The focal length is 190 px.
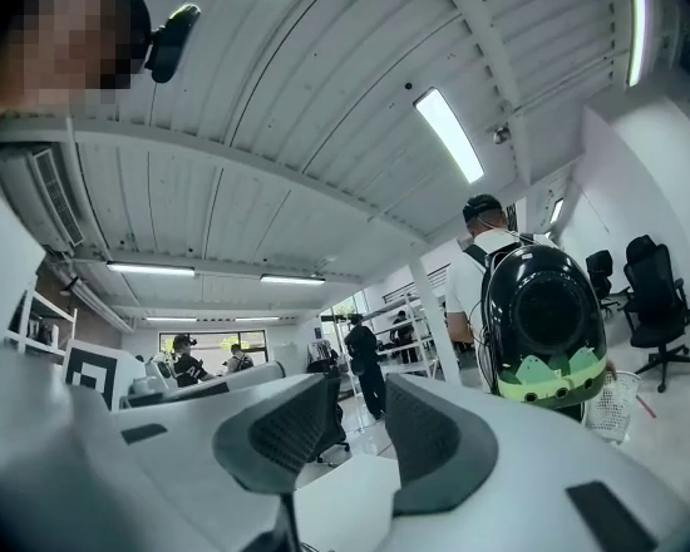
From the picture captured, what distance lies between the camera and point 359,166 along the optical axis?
6.523 feet

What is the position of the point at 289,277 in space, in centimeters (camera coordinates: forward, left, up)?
(341.7, 102.3, -3.4)

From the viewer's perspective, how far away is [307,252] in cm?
339.3

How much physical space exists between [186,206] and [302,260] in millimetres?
2132

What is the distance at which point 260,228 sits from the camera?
8.464 ft

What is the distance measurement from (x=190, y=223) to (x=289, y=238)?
1.433 meters

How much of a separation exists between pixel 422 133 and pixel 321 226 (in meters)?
1.814

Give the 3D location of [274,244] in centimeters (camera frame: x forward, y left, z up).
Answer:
(295.0, 113.9, 51.3)

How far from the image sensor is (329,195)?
2135 mm

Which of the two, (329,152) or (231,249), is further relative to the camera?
(231,249)

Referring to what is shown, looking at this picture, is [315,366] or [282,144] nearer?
[282,144]

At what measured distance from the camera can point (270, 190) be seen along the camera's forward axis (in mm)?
2045

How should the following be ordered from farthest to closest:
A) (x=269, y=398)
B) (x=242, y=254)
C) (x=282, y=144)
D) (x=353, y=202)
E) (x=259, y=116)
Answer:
(x=242, y=254), (x=353, y=202), (x=282, y=144), (x=259, y=116), (x=269, y=398)

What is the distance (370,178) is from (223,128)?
1.650 metres

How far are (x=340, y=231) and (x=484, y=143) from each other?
2.369 meters

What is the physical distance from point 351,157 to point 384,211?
41.44 inches

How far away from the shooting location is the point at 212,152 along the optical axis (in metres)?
1.334

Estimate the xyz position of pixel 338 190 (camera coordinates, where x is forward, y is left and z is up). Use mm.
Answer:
(2256, 94, 1072)

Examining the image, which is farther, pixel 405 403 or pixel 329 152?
pixel 329 152

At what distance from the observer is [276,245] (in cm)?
299.9

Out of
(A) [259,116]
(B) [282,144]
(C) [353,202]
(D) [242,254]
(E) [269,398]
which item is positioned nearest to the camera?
(E) [269,398]

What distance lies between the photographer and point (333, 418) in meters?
1.501

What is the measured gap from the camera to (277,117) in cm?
134.2
